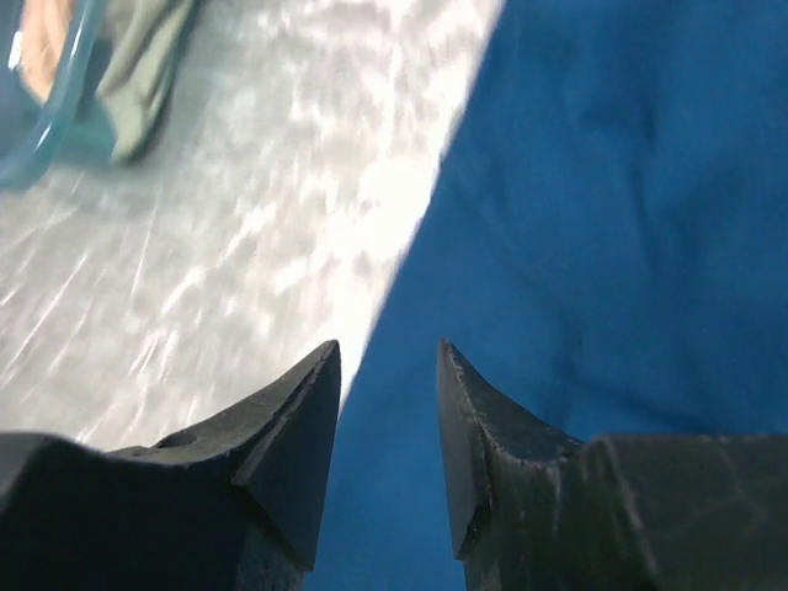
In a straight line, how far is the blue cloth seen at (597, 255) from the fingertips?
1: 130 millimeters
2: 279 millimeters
1: 130 millimeters

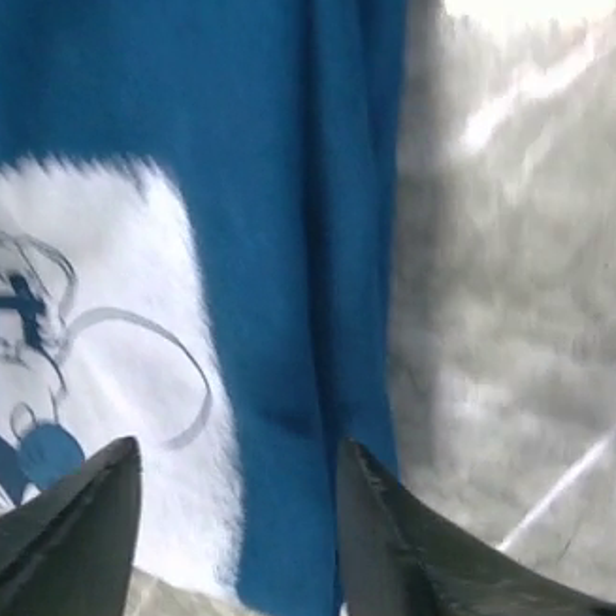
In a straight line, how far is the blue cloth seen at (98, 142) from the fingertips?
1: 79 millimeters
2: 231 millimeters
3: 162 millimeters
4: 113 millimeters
1: 79 millimeters

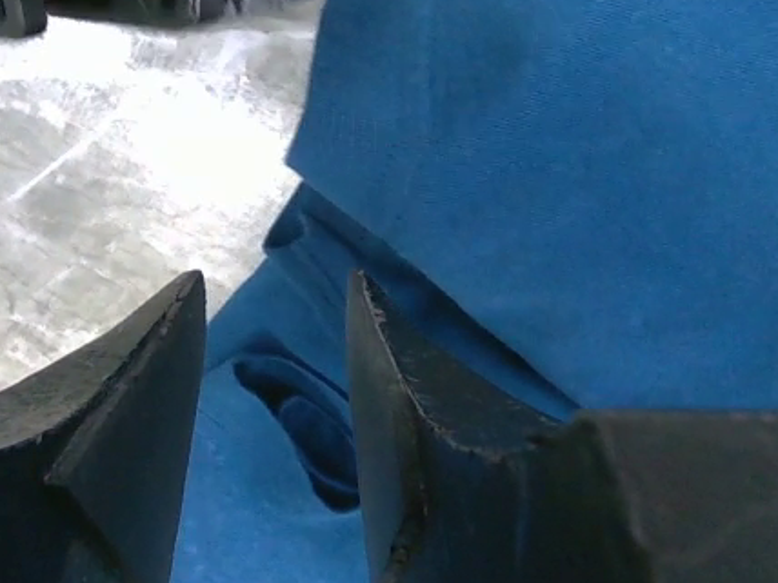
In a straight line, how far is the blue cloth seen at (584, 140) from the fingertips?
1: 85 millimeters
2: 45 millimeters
1: 85 millimeters

